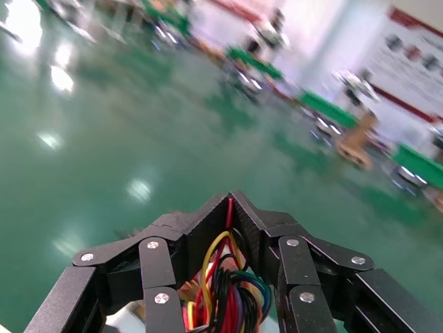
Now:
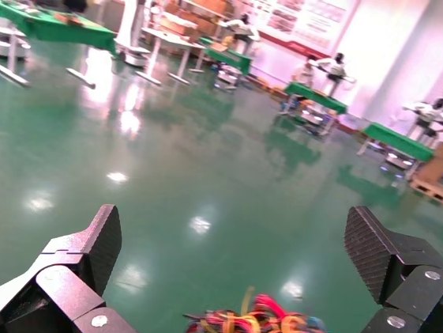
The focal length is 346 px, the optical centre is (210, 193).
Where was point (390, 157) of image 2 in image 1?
[320, 124]
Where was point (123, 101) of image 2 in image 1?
[54, 57]
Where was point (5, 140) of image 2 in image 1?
out of view
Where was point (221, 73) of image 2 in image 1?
[161, 34]
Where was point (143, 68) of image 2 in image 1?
[76, 23]
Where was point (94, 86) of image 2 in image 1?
[19, 38]
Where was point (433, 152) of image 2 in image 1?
[357, 120]
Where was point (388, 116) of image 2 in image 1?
[321, 85]
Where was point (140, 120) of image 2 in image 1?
[73, 79]
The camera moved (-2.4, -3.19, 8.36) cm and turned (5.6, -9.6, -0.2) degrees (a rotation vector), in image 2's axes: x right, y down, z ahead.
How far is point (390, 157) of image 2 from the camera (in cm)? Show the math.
Match in image 1: (320, 124)
Lens distortion: small
Corrected for the turn = (320, 124) rotated by (-5.6, 9.6, 0.2) degrees = (386, 156)
Parallax in x = 386 − 390 = -4 px, too small to triangulate
Estimated depth ≈ 568.6 cm
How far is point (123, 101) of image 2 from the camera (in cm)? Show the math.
Match in image 1: (54, 57)
Lens distortion: small
Corrected for the turn = (54, 57) rotated by (-5.6, 9.6, 0.2) degrees = (123, 101)
Parallax in x = 123 − 123 = 0 px, too small to triangulate
Estimated depth ≈ 365.3 cm
